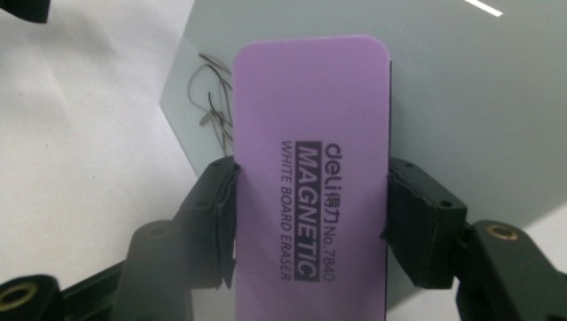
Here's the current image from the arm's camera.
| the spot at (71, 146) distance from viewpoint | 8.0 inches. |
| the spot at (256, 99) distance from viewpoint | 3.3 inches. |
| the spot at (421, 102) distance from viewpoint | 3.9 inches. |
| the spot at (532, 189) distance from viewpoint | 3.2 inches. |
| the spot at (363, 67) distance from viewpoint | 3.1 inches. |
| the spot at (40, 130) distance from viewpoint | 8.1 inches. |
